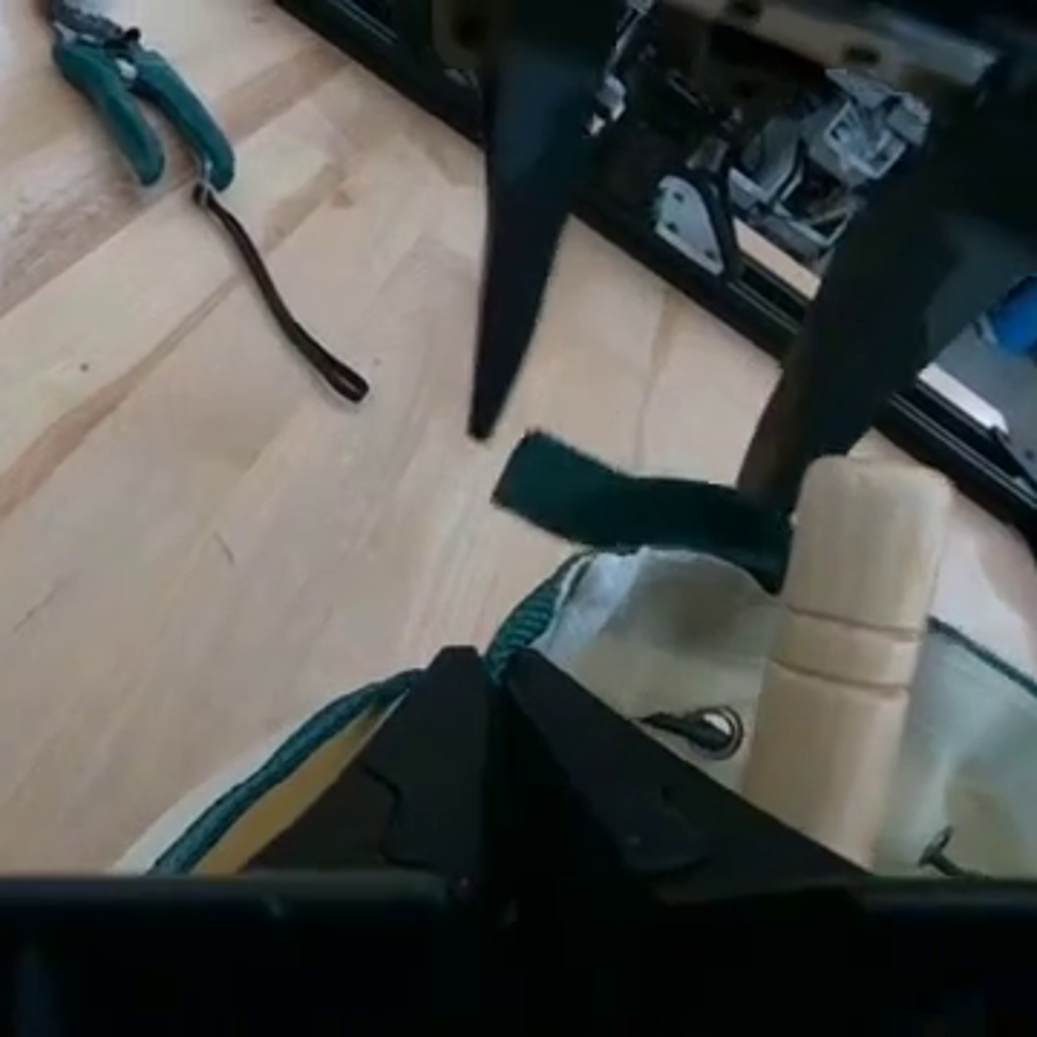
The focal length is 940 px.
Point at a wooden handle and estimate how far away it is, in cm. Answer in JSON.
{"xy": [877, 502], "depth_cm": 11.3}
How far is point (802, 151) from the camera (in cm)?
193.0
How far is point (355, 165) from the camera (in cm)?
47.9
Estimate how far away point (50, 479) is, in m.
0.27
